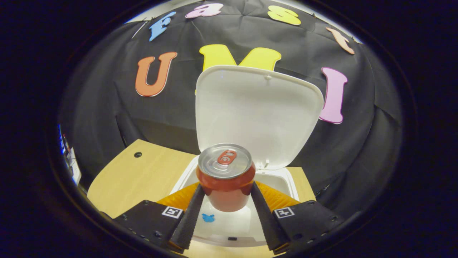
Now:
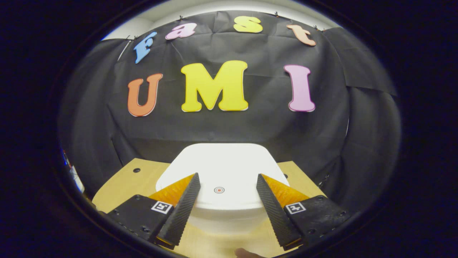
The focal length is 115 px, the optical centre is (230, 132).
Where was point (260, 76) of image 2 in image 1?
[293, 72]
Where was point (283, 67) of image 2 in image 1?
[320, 68]
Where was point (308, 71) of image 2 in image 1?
[345, 79]
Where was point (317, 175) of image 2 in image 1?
[318, 184]
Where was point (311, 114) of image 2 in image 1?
[335, 127]
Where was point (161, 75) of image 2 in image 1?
[175, 54]
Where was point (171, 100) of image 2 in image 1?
[184, 82]
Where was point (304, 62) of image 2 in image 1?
[342, 69]
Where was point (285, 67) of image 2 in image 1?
[323, 69]
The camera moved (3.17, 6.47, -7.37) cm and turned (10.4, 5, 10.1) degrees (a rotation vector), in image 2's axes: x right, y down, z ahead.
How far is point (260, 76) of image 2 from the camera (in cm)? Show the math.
Same point in image 1: (293, 72)
Lens distortion: too large to triangulate
Depth ~ 49.4 cm
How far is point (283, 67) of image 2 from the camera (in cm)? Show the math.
Same point in image 1: (320, 68)
Lens distortion: too large to triangulate
Depth ~ 46.3 cm
